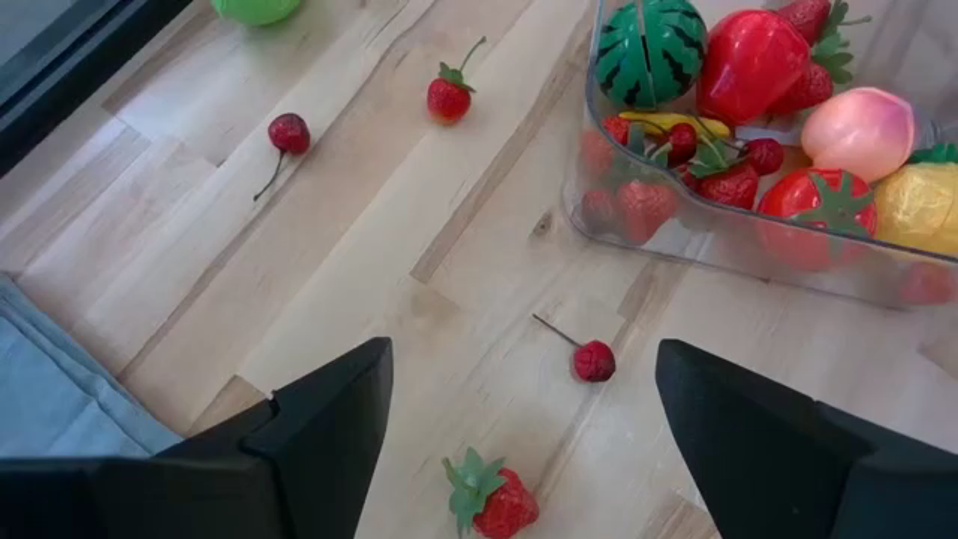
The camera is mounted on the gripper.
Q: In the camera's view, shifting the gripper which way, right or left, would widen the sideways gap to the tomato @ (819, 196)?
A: left
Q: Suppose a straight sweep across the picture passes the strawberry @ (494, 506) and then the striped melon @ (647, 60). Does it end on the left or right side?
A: right
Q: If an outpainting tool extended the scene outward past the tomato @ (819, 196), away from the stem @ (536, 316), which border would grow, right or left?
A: right
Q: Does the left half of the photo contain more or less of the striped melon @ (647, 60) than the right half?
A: less
